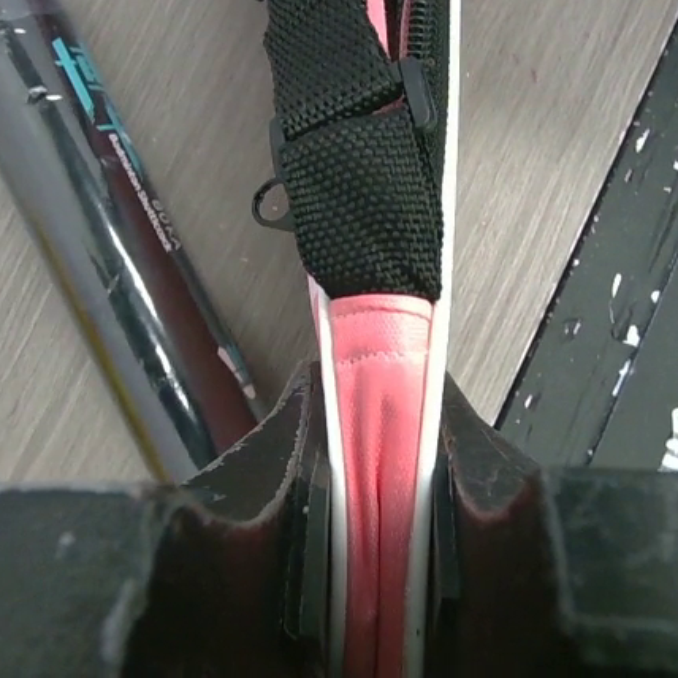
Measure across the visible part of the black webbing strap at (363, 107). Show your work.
True span ≈ 2.7 cm
Edges: (275, 111), (430, 105)
Apparent span = √((430 - 275)² + (111 - 105)²) = 155 px
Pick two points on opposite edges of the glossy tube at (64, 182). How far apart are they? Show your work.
True span ≈ 5.9 cm
Edges: (20, 206), (134, 147)
Apparent span = √((134 - 20)² + (206 - 147)²) = 128 px
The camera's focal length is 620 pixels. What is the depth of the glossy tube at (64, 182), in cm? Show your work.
Distance from the camera = focal length · true span / apparent span = 620 · 5.9 / 128 = 28.6 cm
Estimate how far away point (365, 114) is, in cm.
10.1
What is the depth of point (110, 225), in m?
0.290
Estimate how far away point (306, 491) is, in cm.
7.9
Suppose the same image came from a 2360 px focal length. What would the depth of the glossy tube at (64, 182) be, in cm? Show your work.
Distance from the camera = focal length · true span / apparent span = 2360 · 5.9 / 128 = 108.8 cm
